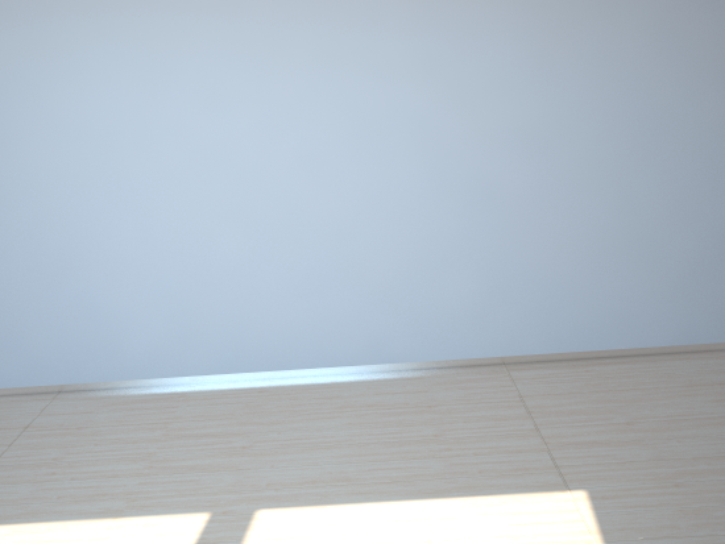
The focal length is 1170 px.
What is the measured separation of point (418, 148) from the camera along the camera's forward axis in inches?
238

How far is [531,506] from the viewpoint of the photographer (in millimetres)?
4247

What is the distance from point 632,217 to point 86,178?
2.86 meters

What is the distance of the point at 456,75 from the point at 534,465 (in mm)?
2223

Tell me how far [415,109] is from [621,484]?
2.39 m

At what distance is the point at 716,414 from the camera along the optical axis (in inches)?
204

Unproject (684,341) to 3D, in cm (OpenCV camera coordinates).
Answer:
(170, 37, 624)

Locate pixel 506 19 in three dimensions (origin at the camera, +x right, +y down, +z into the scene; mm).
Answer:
(737, -1295, 5949)

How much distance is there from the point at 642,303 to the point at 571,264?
17.0 inches

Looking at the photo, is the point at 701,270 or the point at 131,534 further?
the point at 701,270

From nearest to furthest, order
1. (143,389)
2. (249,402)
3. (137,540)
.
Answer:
(137,540)
(249,402)
(143,389)

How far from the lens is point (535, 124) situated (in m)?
6.04

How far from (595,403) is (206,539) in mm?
2109

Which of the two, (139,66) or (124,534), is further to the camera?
(139,66)

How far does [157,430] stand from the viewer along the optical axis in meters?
5.46

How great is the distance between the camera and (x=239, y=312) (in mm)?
6196

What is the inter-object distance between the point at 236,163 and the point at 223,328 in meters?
0.88

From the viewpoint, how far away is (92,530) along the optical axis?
4.28m

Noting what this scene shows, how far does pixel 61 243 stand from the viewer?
6.13m

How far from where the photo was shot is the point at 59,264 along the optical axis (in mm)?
6147

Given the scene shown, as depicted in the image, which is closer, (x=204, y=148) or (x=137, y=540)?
(x=137, y=540)

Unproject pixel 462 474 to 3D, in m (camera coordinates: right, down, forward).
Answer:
(0.39, 0.79, 4.62)

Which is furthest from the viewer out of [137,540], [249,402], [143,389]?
[143,389]
